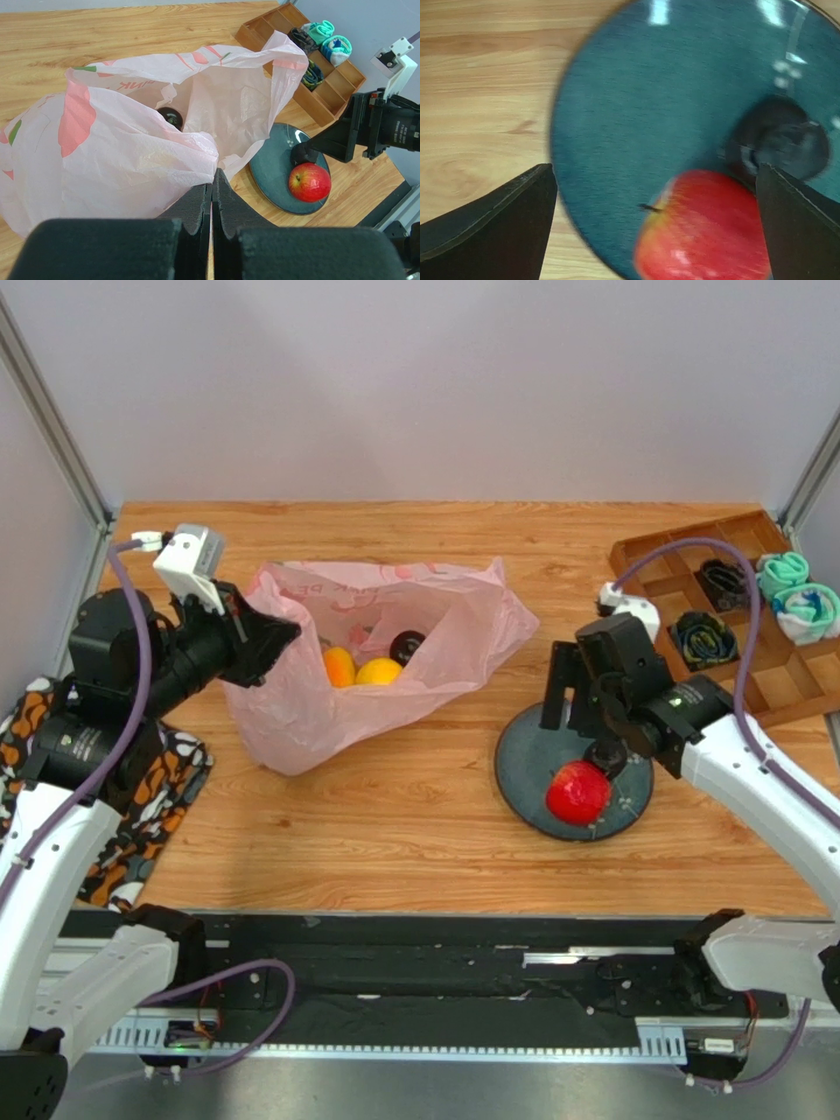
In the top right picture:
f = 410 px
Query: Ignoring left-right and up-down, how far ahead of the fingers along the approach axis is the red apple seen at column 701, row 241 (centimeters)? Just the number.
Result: 0.7
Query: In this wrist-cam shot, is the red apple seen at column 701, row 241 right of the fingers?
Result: Yes
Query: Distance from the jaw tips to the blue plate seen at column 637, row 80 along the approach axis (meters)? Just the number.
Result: 0.114
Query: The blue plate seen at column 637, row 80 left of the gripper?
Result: Yes
